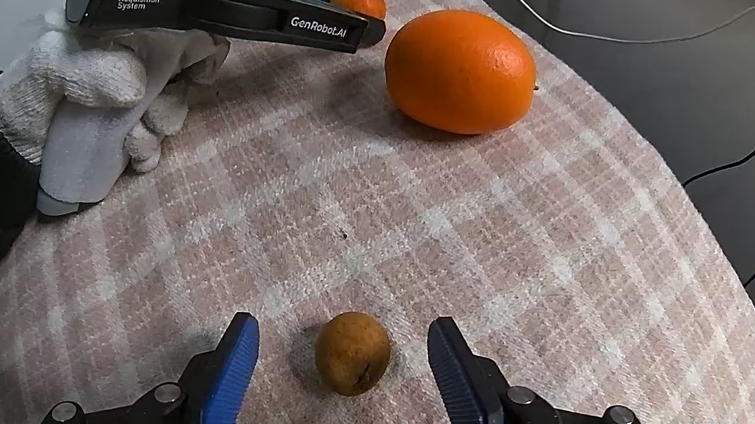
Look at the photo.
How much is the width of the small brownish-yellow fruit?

around 2.8 cm

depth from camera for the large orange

around 14.3 cm

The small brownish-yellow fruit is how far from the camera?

around 11.7 cm

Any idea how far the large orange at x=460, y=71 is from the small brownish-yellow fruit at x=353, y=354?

around 12.3 cm

